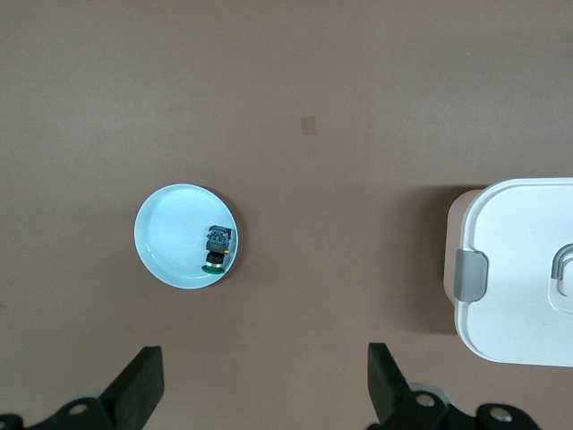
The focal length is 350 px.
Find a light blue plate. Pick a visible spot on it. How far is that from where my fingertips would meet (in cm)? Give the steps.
Where the fingertips would meet: at (267, 350), depth ≈ 16.4 cm
Light blue plate: at (174, 219), depth ≈ 60.9 cm
Ahead = object depth - fingertip depth = 60.9 - 16.4 = 44.5 cm
Right of the fingertips ≈ -19.2 cm
Down from the fingertips ≈ -6.0 cm
Straight-line distance = sqrt(ahead^2 + right^2 + down^2) = sqrt(44.5^2 + (-19.2)^2 + (-6.0)^2) = 48.8 cm
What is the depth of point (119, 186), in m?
0.611
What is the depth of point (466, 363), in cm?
60.2
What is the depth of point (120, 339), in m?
0.661
